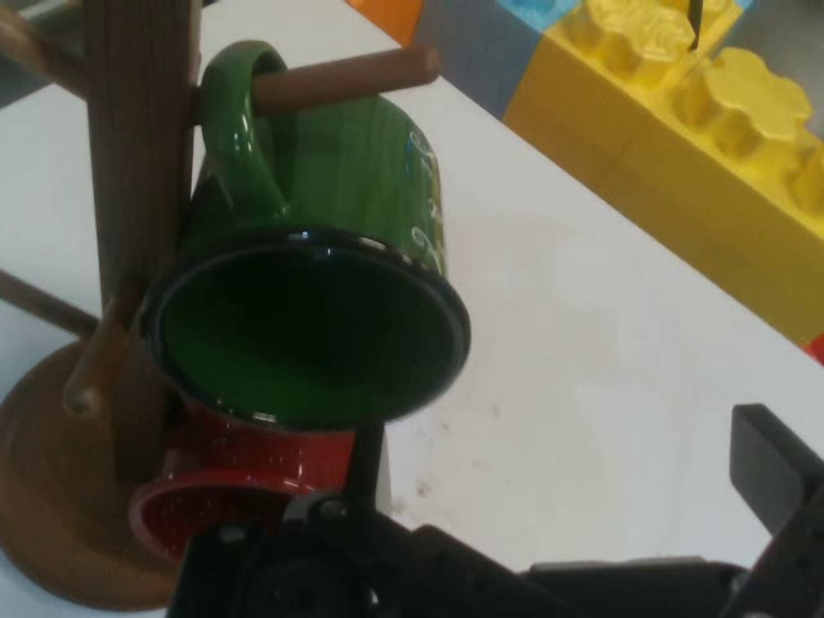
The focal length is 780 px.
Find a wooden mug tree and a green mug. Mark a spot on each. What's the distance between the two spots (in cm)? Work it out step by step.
Wooden mug tree: at (95, 376), depth ≈ 19.7 cm
Green mug: at (307, 312), depth ≈ 26.7 cm
Gap in the image plane ≈ 4.6 cm
Depth gap = 26.7 - 19.7 = 7.0 cm
Straight-line distance = sqrt(gap in the image plane^2 + depth gap^2) = sqrt(4.6^2 + 7.0^2) = 8.4 cm
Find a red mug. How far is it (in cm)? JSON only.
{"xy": [229, 470], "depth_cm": 28.5}
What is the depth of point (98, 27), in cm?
17.5
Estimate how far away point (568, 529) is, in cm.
44.3
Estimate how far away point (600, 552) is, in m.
0.44
